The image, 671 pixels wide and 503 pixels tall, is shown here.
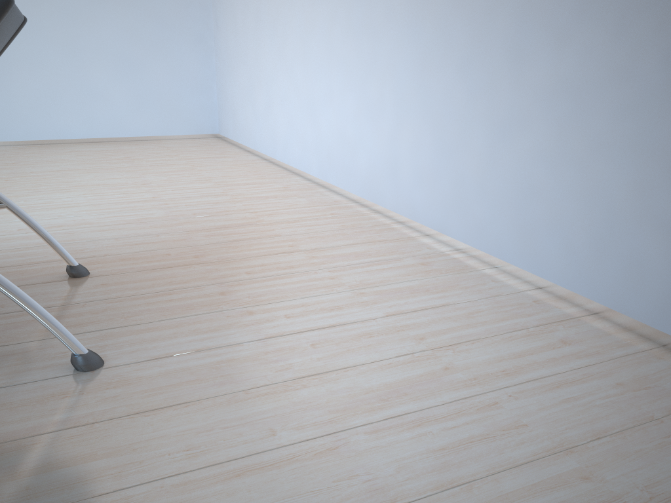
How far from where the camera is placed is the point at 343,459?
1196 mm

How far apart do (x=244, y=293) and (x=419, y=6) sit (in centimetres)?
155

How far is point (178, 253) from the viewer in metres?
2.47

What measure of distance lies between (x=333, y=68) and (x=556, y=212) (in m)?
1.95

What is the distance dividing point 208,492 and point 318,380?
0.46 meters

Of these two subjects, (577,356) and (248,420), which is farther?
(577,356)

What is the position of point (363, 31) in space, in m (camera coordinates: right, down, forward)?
(0.15, -1.19, 3.13)

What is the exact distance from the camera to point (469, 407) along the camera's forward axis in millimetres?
1383

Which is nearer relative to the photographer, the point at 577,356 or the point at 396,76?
the point at 577,356

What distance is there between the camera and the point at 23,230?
2782mm

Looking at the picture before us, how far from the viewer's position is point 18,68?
5401mm

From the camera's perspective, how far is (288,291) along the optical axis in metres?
2.07

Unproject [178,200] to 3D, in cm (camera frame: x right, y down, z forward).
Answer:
(-93, -30, 343)

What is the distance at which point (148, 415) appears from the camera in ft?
4.38

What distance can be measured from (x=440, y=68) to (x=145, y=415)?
1.90 meters

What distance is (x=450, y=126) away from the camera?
2520 millimetres

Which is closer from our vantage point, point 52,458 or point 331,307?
point 52,458

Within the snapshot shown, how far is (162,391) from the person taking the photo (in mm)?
1432

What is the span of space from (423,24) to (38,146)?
171 inches

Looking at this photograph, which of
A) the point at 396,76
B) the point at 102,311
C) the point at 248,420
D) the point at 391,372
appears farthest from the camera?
the point at 396,76

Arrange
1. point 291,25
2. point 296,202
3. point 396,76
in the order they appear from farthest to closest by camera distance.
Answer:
point 291,25 → point 296,202 → point 396,76

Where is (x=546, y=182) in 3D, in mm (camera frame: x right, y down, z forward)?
(744, -243, 2046)

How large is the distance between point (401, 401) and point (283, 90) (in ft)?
11.1
